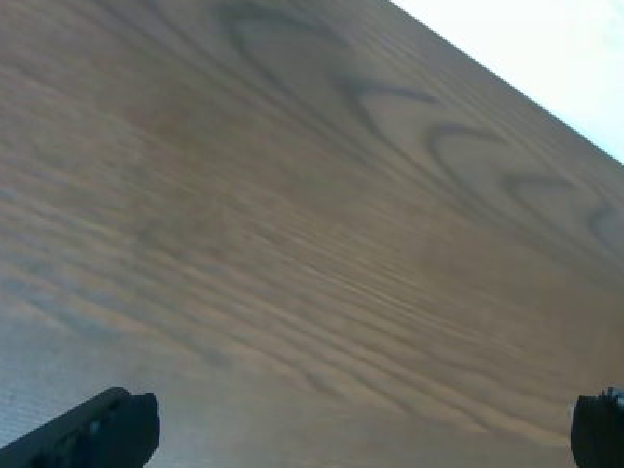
From where the picture was taken, the point at [554, 409] is about 0.502 metres away.
Between the point at [241, 66] and the point at [592, 192], the distance is 0.421 metres.
When the point at [400, 159] and the point at [109, 229] are compared by distance to the camera, the closer is the point at [109, 229].
As far as I can tell, the point at [476, 114] is 0.495 metres from the camera.
